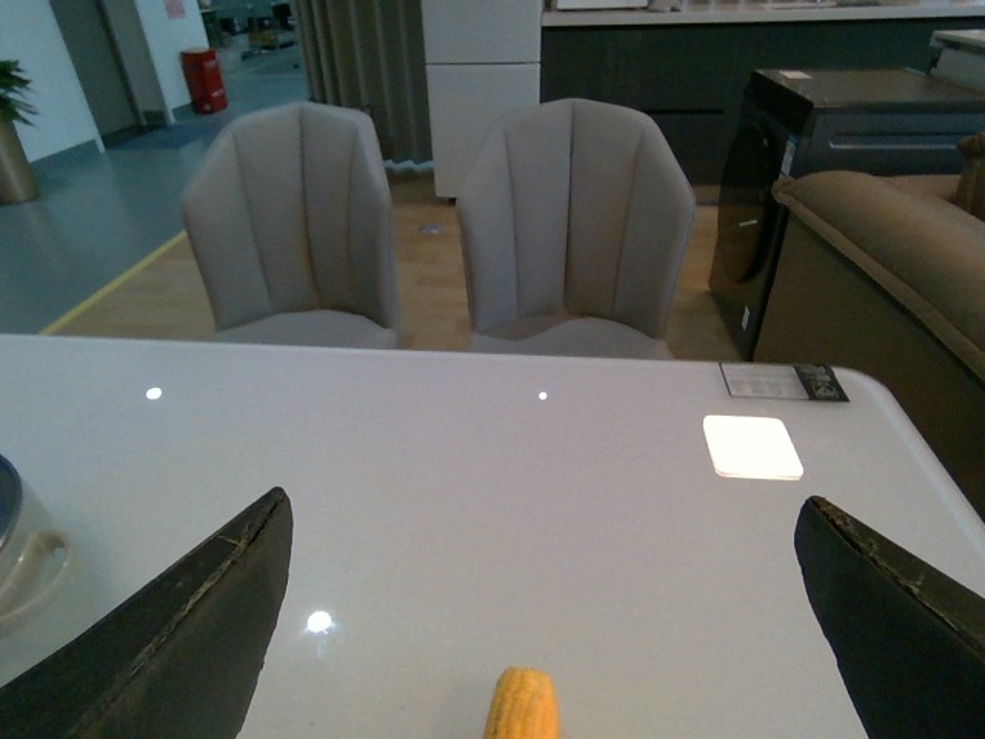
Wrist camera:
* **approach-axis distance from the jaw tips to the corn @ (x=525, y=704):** 14 cm
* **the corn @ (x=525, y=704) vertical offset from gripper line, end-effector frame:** 28 cm down
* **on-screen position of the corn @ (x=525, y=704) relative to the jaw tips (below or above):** below
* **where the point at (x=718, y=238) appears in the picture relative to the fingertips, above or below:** above
